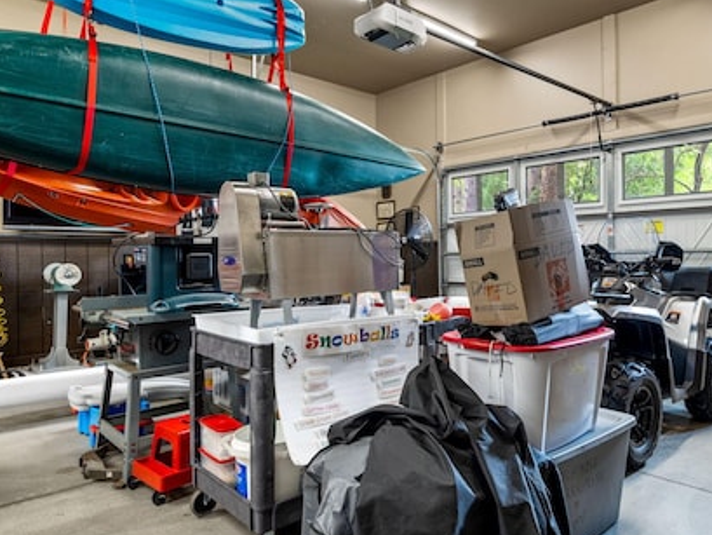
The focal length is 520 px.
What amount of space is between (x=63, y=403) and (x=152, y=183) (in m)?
2.68

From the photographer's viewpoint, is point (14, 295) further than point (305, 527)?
Yes

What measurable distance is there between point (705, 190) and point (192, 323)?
5071 millimetres

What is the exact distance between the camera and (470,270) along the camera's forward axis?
2.05 meters

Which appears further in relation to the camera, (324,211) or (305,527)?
(324,211)

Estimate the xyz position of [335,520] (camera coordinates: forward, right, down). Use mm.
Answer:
(1225, -42, 586)

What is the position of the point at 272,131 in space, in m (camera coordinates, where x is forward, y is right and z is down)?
(3.02, -0.46, -0.78)

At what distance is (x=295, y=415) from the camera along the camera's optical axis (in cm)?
191

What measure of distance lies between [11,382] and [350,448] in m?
3.44

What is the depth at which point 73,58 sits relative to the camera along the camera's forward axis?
255 centimetres

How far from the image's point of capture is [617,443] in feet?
6.59

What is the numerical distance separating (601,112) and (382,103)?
4059mm

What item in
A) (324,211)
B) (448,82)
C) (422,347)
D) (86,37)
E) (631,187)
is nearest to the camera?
(422,347)

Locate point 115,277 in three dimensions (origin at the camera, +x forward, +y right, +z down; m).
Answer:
(6.13, -2.63, 0.11)

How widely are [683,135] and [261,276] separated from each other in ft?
17.0

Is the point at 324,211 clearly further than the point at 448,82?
No

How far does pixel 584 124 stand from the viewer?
6.04m

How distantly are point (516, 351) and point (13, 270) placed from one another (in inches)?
220

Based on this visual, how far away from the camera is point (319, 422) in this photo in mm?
1947

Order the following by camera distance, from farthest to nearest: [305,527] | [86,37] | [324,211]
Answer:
[324,211]
[86,37]
[305,527]

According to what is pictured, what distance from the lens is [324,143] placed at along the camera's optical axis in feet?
10.7

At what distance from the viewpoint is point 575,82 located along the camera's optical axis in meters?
6.12

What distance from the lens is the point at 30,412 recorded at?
4390 millimetres
